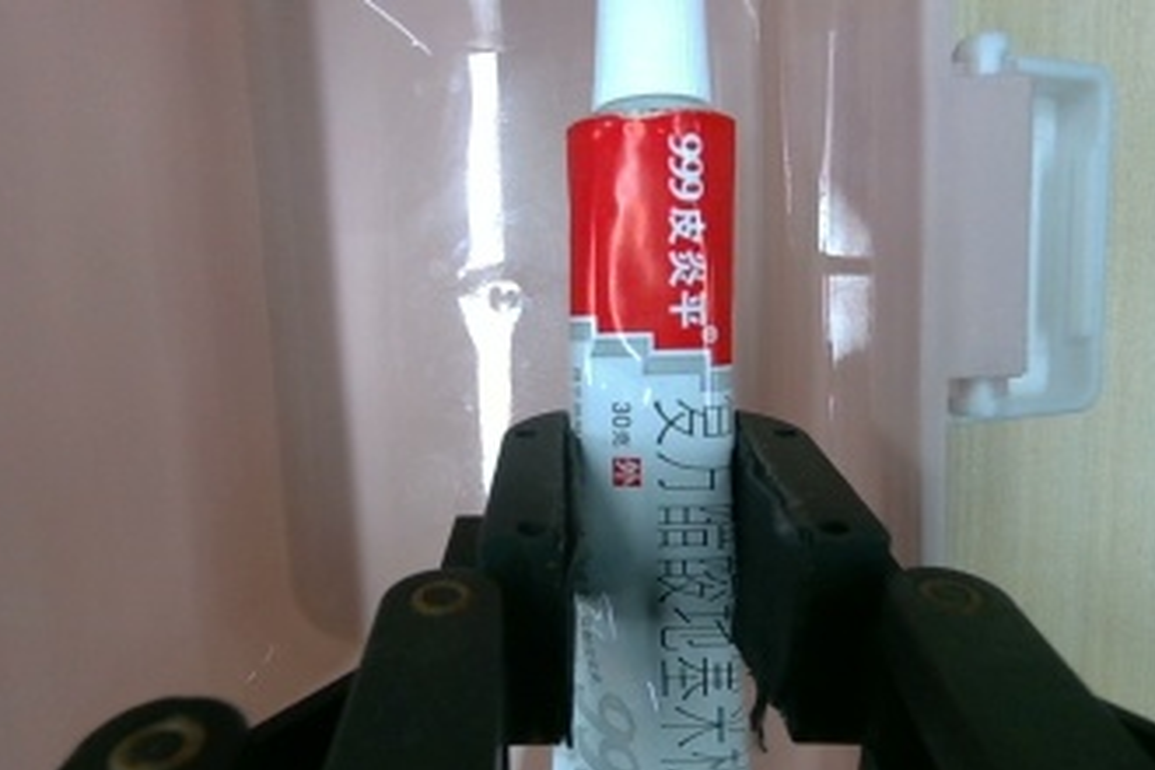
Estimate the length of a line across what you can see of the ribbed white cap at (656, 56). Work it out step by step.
Actual size ≈ 1.4 cm
Opposite edges: (596, 56), (705, 56)
Apparent size = 705 − 596 = 109 px
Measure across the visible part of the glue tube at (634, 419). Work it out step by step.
Actual size ≈ 2.1 cm
Opposite edges: (572, 419), (733, 419)
Apparent size = 733 − 572 = 161 px
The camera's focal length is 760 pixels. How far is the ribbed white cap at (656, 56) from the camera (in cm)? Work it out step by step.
Depth = focal length × actual size / apparent size = 760 × 1.4 / 109 = 9.8 cm
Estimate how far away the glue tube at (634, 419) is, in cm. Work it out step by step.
Depth = focal length × actual size / apparent size = 760 × 2.1 / 161 = 9.9 cm
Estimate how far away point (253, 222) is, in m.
0.219
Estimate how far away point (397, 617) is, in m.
0.067
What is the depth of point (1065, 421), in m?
0.203
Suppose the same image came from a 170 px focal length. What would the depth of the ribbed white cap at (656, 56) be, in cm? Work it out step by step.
Depth = focal length × actual size / apparent size = 170 × 1.4 / 109 = 2.2 cm
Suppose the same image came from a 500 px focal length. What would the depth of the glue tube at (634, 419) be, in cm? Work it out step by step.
Depth = focal length × actual size / apparent size = 500 × 2.1 / 161 = 6.5 cm
